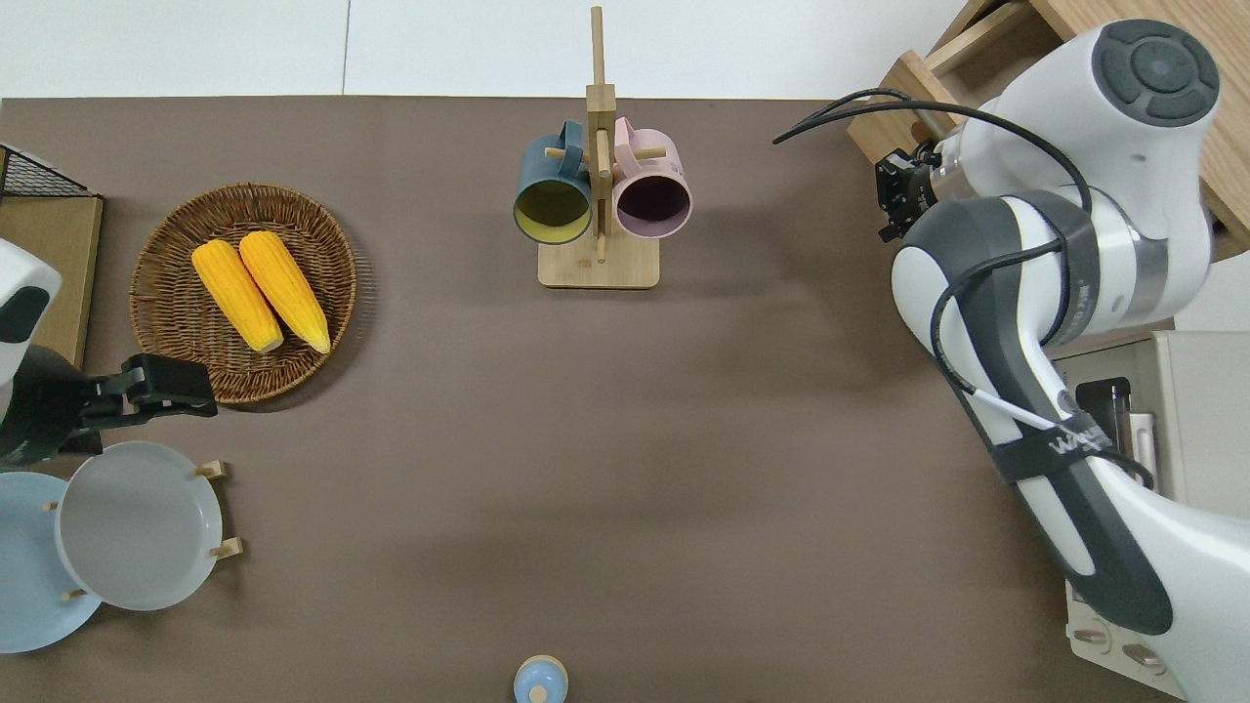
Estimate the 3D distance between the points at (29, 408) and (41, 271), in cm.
8.0
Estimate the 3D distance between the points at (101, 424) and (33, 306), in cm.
11.5
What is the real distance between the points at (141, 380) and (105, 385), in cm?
2.4
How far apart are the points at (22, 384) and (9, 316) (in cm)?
4.8
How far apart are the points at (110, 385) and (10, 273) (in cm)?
10.6
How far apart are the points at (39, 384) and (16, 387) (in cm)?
1.3
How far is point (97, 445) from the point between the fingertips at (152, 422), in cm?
4.2
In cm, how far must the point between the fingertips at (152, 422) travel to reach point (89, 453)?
4.5
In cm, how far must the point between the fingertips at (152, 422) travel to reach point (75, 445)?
4.8
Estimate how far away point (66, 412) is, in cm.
39.5
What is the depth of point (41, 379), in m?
0.38
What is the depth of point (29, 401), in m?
0.37
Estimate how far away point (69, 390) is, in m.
0.40
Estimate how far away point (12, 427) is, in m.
0.36
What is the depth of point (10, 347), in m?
0.34
